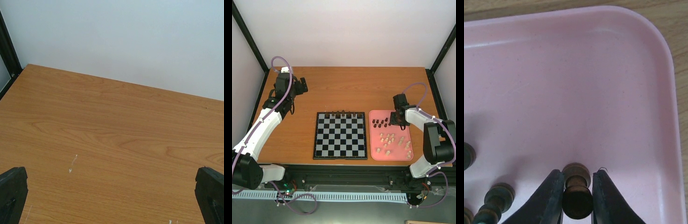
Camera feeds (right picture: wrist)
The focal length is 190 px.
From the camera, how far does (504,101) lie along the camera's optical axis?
0.107m

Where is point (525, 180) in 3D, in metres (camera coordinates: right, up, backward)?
(-0.029, -0.040, -0.111)

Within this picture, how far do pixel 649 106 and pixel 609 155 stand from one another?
3.7 centimetres

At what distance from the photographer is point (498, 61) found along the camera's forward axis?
0.104m

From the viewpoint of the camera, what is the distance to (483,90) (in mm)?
106

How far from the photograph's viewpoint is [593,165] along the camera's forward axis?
11.2 centimetres

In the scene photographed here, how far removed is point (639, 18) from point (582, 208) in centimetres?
9.4

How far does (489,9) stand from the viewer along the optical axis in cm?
10.5

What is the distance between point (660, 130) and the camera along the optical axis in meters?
0.111

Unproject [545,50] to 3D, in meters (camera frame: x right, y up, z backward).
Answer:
(-0.017, 0.034, -0.105)

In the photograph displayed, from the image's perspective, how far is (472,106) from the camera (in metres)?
0.106

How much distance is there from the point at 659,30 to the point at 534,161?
4.10 inches

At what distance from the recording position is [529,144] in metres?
0.110

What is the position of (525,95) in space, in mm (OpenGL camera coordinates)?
(-28, 9, -107)

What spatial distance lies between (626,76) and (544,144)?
0.197 ft

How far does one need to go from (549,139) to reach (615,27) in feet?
0.233

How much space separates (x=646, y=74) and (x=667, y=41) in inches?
0.94

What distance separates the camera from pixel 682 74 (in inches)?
4.48
